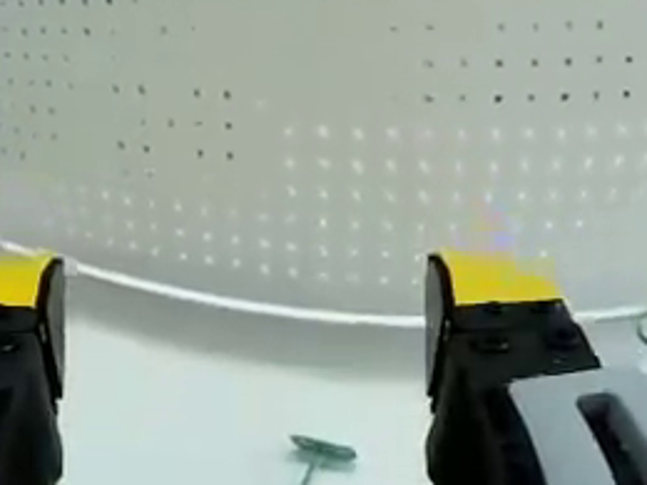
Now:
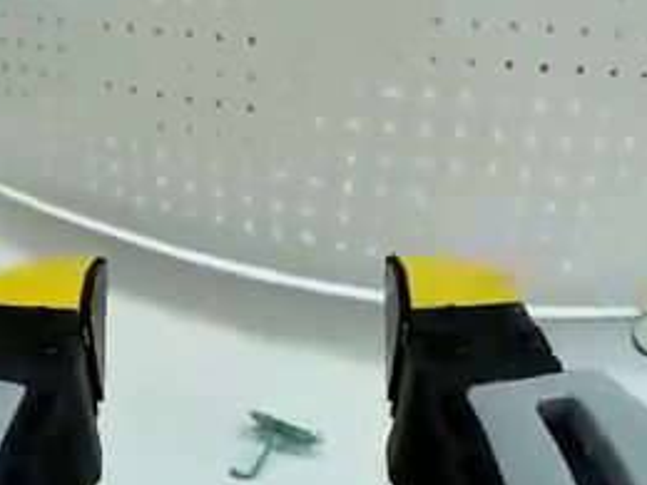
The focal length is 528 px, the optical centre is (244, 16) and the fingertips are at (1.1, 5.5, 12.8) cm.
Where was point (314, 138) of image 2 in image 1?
[320, 180]
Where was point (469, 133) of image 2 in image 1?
[465, 164]
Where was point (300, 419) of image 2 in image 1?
[337, 438]
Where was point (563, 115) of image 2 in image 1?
[552, 140]
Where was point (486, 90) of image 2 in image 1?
[478, 123]
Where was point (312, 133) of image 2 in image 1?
[318, 175]
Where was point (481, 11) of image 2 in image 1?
[468, 50]
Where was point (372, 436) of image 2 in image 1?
[408, 438]
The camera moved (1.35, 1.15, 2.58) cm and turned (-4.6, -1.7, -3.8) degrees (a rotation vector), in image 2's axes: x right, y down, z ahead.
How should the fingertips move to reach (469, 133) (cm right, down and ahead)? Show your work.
In image 1: (465, 164)
Lens distortion: too large to triangulate
Estimated depth ≈ 33.0 cm
Right of the camera ≈ 15.3 cm
Down from the camera ≈ 7.9 cm
Offset = (right, down, depth) - fingertips = (15.3, 7.9, 33.0) - (1.1, 5.5, 12.8) = (14.2, 2.4, 20.2) cm
Between the fingers? no
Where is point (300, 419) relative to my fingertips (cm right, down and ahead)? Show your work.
In image 1: (337, 438)
Lens distortion: too large to triangulate
Estimated depth ≈ 25.1 cm
Right of the camera ≈ 3.4 cm
Down from the camera ≈ 24.6 cm
Offset = (right, down, depth) - fingertips = (3.4, 24.6, 25.1) - (1.1, 5.5, 12.8) = (2.3, 19.1, 12.3) cm
Between the fingers? no
